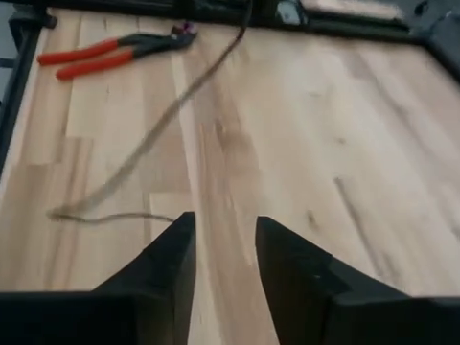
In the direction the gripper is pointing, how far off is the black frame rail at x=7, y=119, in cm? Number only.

24.1

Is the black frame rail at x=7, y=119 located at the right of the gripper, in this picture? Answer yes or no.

No

